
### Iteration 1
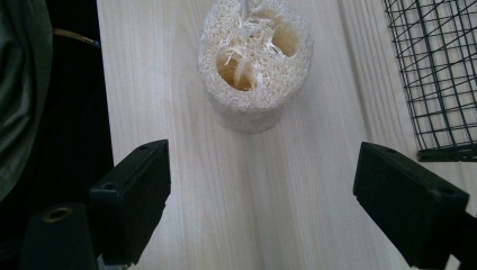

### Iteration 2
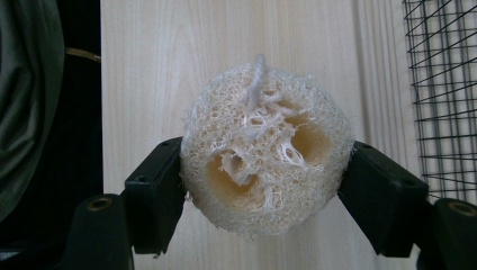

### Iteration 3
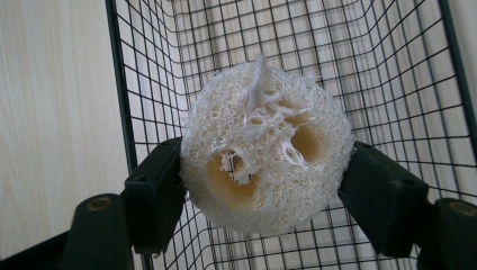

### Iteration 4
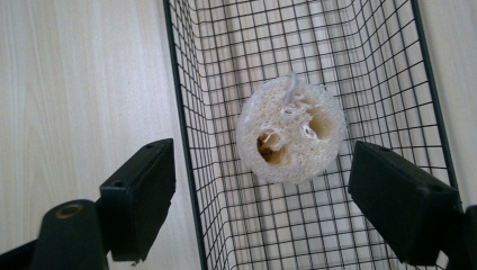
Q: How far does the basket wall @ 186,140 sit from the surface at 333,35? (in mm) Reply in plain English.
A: The distance is about 168 mm.
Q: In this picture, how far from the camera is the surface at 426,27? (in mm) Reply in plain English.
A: About 215 mm from the camera.
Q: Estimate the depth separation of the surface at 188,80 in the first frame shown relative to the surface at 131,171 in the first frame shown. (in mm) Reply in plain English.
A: Around 131 mm, I think.
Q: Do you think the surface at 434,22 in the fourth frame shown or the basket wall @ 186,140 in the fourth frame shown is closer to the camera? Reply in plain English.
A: That's the basket wall @ 186,140 in the fourth frame shown.
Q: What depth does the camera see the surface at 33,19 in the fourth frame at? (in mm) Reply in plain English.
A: About 244 mm.
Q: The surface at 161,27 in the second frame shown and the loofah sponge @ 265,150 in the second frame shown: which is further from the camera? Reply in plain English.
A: I'd go with the surface at 161,27 in the second frame shown.
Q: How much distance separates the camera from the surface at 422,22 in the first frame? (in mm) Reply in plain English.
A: 203 mm, roughly.
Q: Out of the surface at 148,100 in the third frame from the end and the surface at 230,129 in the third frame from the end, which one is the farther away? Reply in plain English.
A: The surface at 148,100 in the third frame from the end, by depth.
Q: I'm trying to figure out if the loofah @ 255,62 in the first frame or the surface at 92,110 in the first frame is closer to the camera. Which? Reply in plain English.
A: It's the loofah @ 255,62 in the first frame.
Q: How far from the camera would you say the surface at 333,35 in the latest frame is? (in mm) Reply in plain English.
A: The surface at 333,35 in the latest frame sits about 220 mm away.
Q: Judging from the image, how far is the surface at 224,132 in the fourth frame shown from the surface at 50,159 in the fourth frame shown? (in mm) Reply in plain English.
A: Around 170 mm.
